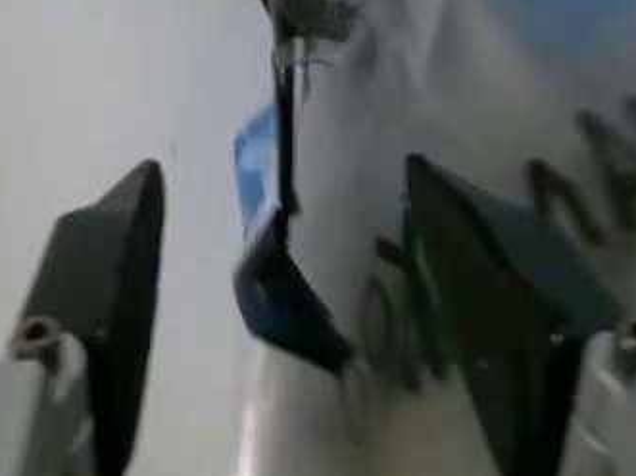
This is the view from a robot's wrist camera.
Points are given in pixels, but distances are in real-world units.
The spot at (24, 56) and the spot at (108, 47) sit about 0.061 m from each other.
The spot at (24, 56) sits 0.324 m from the camera.
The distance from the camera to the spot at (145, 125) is 0.302 m.
